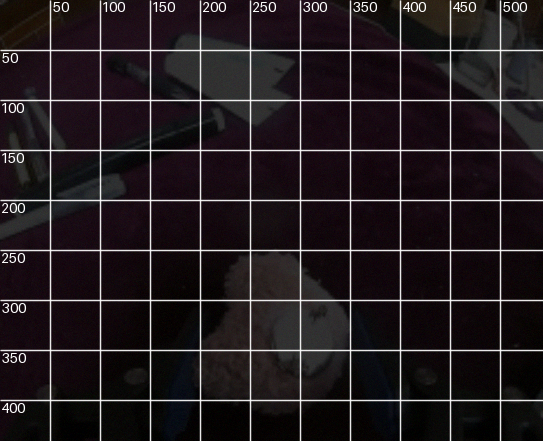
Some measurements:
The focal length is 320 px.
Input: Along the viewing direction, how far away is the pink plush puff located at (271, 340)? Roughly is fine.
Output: Approximately 9 centimeters.
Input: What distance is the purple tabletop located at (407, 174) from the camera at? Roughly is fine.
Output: Approximately 16 centimeters.
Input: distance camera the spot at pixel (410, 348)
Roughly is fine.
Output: Approximately 12 centimeters.
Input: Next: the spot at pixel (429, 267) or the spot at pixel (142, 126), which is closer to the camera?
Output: The spot at pixel (429, 267).
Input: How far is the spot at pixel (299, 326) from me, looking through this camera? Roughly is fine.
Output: Approximately 10 centimeters.
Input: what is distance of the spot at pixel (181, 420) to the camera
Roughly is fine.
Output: Approximately 7 centimeters.
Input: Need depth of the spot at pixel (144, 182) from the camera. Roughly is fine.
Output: Approximately 17 centimeters.
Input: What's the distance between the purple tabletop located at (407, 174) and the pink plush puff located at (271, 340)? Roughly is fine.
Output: Approximately 12 centimeters.
